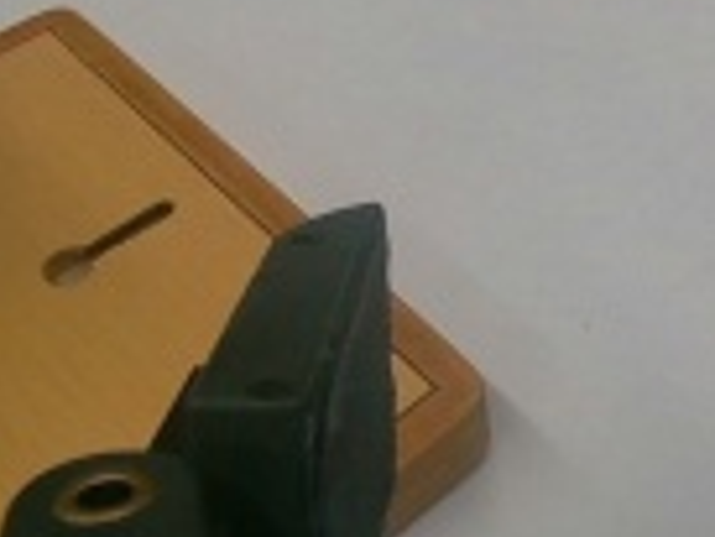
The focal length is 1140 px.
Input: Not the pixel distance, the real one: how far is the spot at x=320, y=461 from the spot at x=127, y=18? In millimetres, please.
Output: about 284 mm
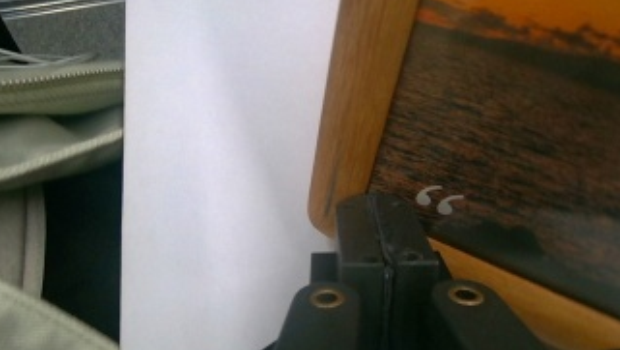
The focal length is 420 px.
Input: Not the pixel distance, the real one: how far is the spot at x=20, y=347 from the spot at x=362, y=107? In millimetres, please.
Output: about 135 mm
